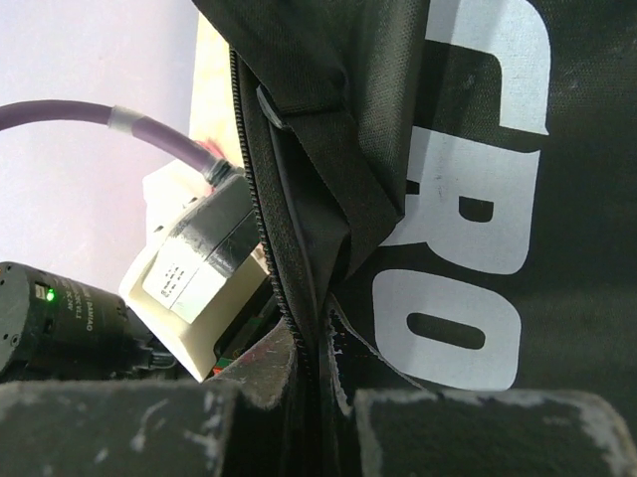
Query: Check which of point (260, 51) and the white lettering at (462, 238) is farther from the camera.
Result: the white lettering at (462, 238)
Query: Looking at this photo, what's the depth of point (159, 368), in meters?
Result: 0.210 m
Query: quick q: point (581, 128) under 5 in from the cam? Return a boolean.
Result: false
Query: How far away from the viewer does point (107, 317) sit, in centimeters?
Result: 19.8 cm
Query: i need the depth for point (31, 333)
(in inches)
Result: 6.6 in
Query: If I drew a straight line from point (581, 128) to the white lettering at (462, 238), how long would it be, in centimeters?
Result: 7.6 cm
